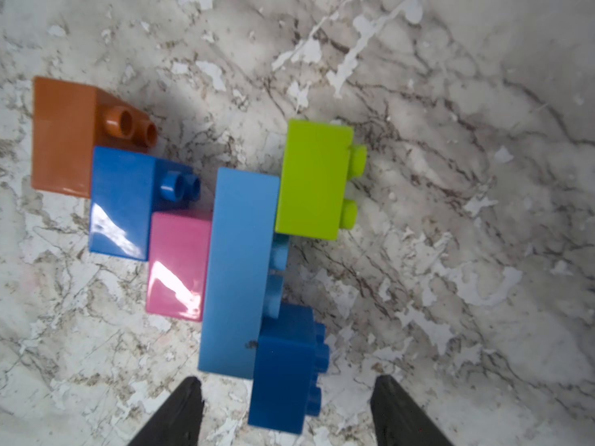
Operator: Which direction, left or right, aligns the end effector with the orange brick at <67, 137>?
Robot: left
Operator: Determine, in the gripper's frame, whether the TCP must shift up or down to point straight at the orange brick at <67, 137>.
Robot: up
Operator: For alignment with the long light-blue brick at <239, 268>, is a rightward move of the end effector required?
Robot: no
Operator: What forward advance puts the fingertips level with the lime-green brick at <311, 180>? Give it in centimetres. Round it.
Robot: 2
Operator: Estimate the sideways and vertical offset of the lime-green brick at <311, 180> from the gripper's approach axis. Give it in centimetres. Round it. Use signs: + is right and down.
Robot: [1, -7]
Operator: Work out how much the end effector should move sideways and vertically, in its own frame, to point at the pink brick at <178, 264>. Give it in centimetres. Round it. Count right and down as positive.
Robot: [-3, -4]
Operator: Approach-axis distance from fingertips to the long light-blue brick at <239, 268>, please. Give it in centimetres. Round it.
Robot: 1
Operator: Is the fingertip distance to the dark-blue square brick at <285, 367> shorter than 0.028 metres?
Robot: yes
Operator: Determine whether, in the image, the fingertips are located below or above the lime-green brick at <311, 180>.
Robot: below
